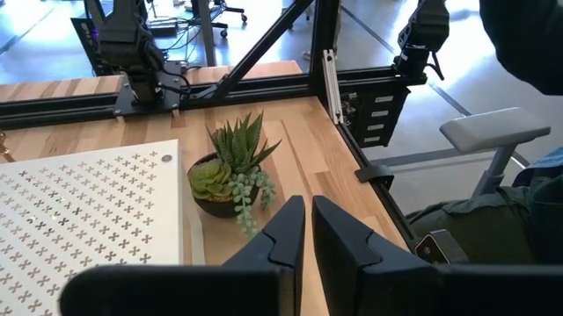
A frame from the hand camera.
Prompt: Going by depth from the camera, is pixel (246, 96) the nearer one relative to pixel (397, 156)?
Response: yes

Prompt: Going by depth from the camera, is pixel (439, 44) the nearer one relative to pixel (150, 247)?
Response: no

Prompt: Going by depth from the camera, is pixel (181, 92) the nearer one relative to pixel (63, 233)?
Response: no

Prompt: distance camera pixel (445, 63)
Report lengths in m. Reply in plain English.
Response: The camera depth at pixel (445, 63) is 2.739 m.

